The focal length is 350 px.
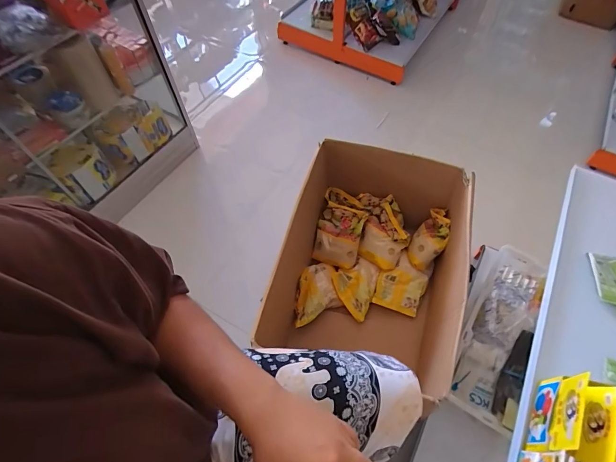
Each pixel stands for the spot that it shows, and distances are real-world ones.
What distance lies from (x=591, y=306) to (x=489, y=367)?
0.303 m

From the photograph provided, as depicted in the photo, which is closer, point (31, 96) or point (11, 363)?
point (11, 363)

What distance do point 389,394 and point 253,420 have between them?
24.8 cm

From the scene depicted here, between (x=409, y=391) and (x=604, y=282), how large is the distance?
0.446 meters

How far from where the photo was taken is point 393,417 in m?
0.492

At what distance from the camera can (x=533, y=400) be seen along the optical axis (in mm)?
518

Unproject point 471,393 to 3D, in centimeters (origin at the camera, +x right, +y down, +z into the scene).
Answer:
(40.5, 40.1, 82.4)

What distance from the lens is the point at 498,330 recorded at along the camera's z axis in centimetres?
87.5

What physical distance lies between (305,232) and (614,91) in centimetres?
170.6

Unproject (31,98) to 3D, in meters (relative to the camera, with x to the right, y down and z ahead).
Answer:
(-0.852, -0.412, 1.172)

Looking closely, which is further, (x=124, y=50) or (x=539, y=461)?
(x=124, y=50)

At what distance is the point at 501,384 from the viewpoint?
0.776m

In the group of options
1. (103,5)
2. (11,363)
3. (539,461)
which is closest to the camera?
(11,363)

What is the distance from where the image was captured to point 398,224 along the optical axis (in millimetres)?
1082

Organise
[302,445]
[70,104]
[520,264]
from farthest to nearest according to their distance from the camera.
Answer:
[70,104] → [520,264] → [302,445]

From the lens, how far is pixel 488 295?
92.7cm

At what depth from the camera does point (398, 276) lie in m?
1.046

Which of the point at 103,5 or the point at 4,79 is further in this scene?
the point at 4,79

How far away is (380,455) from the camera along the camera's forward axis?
51.5cm

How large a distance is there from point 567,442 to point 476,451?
1.767 ft

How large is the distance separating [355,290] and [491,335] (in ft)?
1.303

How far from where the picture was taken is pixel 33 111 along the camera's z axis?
1.192 m

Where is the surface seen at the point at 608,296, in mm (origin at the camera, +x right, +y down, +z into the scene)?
(557, 121, 595)
